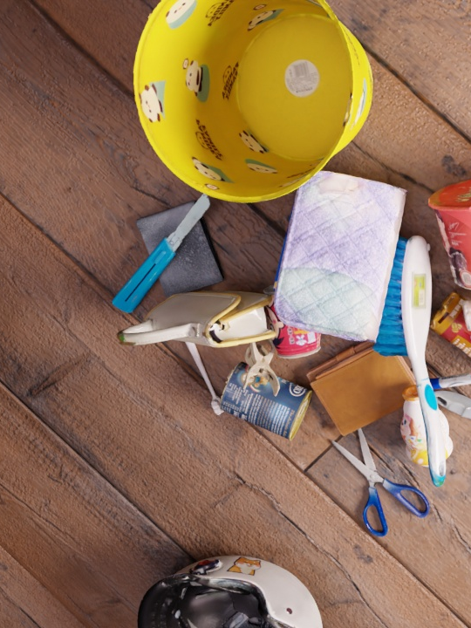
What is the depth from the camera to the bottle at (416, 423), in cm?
106.0
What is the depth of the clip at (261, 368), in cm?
108.8
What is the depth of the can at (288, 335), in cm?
107.6
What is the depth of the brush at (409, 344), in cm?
100.4
